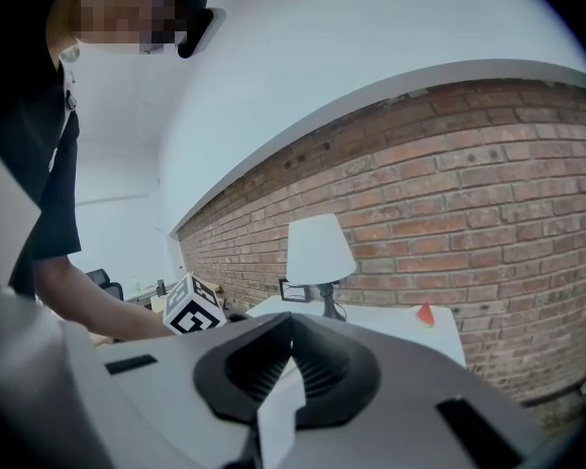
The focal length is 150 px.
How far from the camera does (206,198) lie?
38.14 inches

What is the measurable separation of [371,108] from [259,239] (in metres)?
0.763

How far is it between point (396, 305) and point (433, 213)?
32.9cm

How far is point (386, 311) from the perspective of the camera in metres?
0.437

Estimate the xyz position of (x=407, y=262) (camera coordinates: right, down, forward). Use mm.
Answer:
(363, 86, 408)

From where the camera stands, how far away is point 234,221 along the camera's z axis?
949 mm

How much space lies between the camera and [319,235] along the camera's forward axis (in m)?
0.383

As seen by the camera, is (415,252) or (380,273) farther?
(380,273)

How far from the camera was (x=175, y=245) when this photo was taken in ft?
6.569

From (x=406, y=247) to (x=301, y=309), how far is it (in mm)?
470

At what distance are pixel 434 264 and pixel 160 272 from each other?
278.7 centimetres

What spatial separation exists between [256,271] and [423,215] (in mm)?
847

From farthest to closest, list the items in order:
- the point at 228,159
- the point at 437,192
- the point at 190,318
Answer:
the point at 228,159, the point at 437,192, the point at 190,318

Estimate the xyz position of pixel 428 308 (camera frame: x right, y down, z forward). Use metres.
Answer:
(0.367, 0.200, 0.300)

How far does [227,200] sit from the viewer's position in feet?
3.189

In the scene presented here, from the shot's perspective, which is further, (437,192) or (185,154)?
(185,154)

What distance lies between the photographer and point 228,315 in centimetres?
26.0

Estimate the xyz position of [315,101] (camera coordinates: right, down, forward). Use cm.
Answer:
(6.3, -39.9, 37.5)

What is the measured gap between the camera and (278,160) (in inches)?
26.27

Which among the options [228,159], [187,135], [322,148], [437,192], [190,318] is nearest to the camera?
[190,318]

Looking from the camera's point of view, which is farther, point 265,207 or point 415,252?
point 265,207

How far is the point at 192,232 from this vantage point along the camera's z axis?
153.0 centimetres

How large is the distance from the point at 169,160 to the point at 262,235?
1.707 metres
